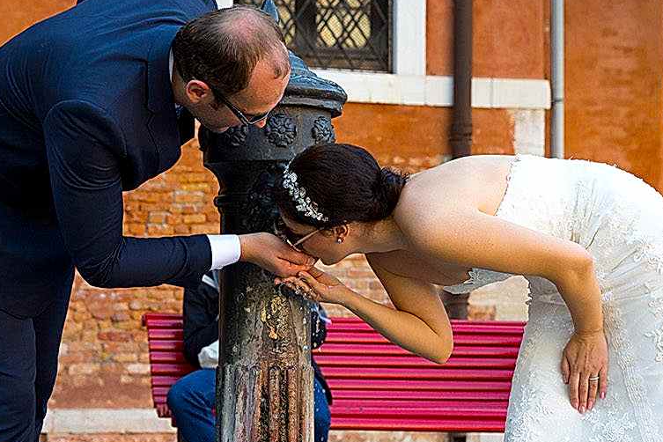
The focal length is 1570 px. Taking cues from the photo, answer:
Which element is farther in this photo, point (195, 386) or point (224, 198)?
point (195, 386)

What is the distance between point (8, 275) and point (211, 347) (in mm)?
3498

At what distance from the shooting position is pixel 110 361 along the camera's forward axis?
11.0 m

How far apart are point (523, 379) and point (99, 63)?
1.38 meters

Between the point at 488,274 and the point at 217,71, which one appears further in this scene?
the point at 488,274

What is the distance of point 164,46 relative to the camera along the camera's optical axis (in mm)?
3353

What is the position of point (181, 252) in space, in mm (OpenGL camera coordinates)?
(-322, -67, -3368)

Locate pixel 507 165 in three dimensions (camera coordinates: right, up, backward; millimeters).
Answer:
(433, 137, -3885)

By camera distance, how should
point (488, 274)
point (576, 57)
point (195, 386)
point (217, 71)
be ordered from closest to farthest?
1. point (217, 71)
2. point (488, 274)
3. point (195, 386)
4. point (576, 57)

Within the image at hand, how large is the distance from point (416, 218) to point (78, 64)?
838 millimetres

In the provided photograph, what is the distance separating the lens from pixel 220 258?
340cm

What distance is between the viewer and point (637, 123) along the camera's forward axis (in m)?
12.2

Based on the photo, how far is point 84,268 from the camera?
10.9ft

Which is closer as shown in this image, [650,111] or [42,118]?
[42,118]

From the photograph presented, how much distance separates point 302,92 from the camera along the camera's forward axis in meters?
3.56

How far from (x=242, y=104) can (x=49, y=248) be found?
0.67 m

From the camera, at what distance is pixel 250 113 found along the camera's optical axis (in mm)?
3326

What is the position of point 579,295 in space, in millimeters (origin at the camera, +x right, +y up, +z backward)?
(589, -177, -3740)

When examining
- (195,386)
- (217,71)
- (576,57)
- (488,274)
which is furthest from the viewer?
(576,57)

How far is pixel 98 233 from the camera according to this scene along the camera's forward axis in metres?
3.28

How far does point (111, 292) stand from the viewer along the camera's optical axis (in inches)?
437

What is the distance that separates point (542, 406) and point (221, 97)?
47.1 inches

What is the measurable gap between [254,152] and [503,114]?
8.36 metres
